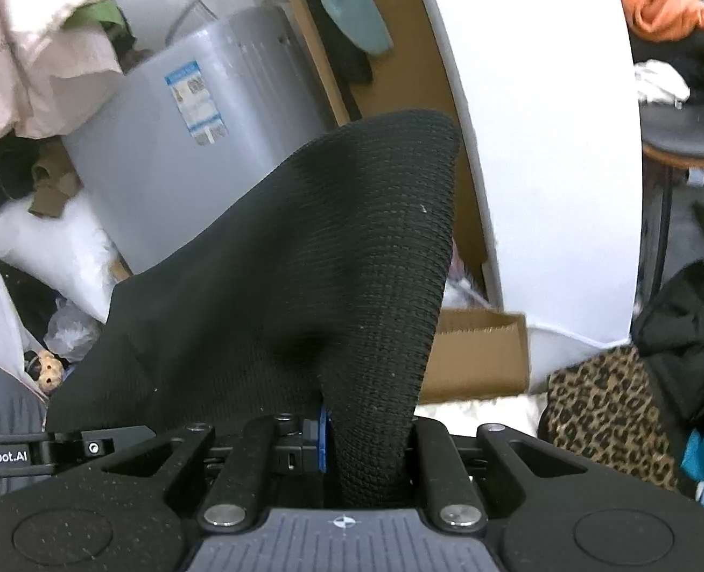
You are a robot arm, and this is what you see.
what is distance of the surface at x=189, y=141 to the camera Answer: That's 62.8 cm.
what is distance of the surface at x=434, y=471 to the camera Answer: That's 6.9 cm.
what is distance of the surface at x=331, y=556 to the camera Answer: That's 4.6 cm.
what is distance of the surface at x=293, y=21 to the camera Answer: That's 81.5 cm.
